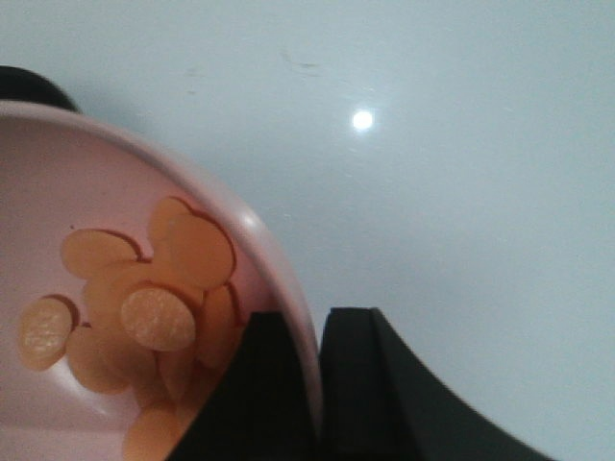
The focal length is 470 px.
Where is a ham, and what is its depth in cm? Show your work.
Location: (145, 318)
Endpoints: (122, 322), (193, 317)
Apparent size = √((193 − 122)² + (322 − 317)²) = 71 px
Actual size ≈ 2.1 cm
Depth = focal length × actual size / apparent size = 470 × 2.1 / 71 = 13.9 cm
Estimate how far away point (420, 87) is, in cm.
33.0
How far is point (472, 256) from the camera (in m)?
0.280
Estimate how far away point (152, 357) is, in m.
0.142
